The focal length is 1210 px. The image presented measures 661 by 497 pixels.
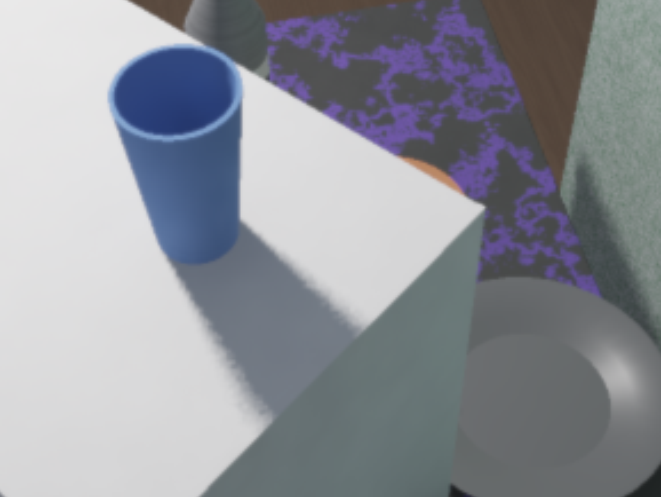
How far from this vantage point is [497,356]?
43.58 inches

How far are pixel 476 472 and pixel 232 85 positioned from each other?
1.706 ft

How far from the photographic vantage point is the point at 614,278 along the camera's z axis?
5.210 ft

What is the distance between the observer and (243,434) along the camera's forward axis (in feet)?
1.991

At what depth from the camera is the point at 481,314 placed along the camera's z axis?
1.125 m

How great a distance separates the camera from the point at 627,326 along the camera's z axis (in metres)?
1.106

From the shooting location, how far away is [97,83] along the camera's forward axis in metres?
0.763

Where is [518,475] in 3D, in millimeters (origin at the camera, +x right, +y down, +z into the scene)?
(153, 187, 1032)

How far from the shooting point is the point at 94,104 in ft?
2.465

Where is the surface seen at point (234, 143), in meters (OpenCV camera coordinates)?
(-0.048, -0.053, 0.609)

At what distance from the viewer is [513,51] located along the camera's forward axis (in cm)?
239.9
